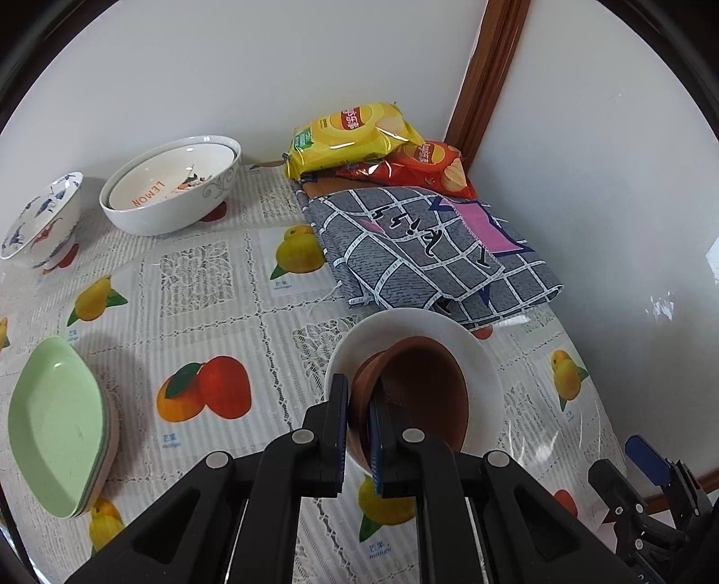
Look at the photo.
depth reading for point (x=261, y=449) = 17.6 cm.
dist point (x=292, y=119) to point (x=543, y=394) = 52.6 cm.
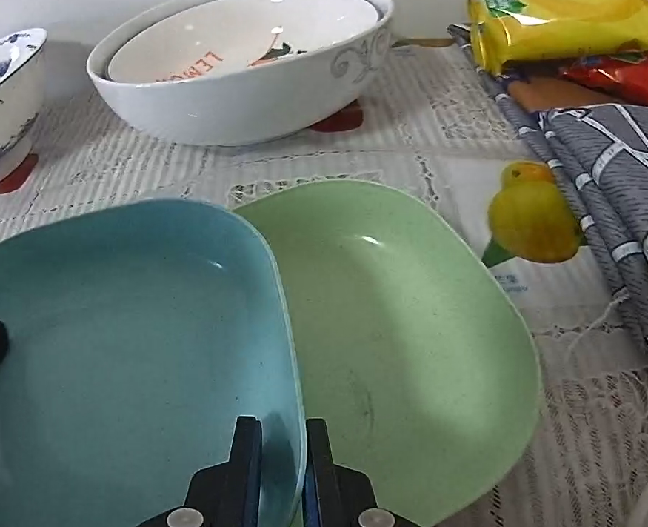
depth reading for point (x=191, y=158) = 27.2 cm.
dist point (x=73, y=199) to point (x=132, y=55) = 11.4 cm.
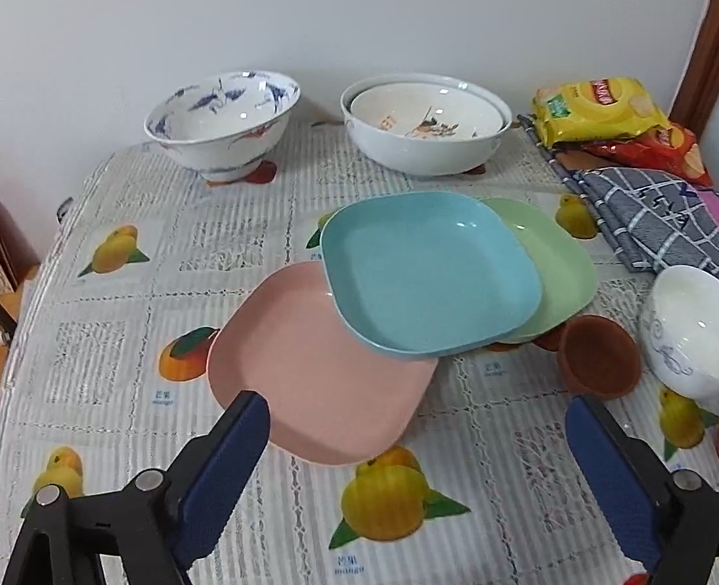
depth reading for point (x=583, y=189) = 39.7 cm.
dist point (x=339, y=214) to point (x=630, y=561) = 32.9 cm.
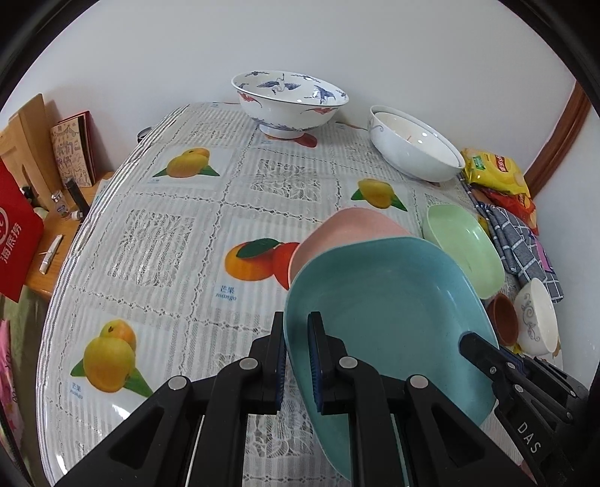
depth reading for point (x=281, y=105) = 23.8 cm.
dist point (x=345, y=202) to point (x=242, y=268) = 14.4 cm.
